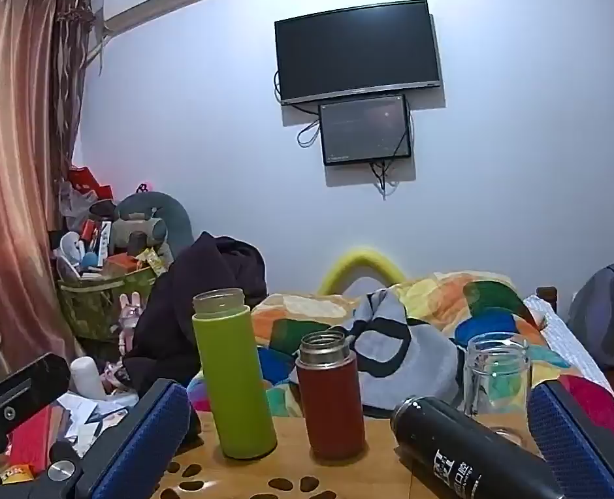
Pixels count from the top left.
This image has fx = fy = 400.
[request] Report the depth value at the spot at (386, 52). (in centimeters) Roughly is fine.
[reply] The camera is 167cm from the spot at (386, 52).
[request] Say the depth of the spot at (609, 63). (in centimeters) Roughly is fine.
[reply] Maybe 143cm.
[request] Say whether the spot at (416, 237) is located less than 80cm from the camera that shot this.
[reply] no
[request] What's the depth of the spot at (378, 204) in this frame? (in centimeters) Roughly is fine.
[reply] Somewhere near 188cm.
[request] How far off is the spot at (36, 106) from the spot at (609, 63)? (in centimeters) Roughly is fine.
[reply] Around 307cm.
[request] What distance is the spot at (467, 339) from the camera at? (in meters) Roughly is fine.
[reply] 0.85m, roughly.
